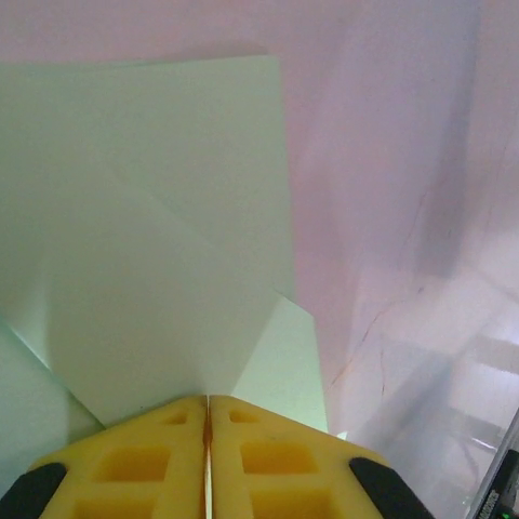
To be in line with the light-green paper at (x=157, y=271), the fingertips should slide 1 centimeter left.
Viewed through the wrist-mounted camera, the light-green paper at (x=157, y=271) is displaced vertically from the gripper's boresight by 3 centimeters up.
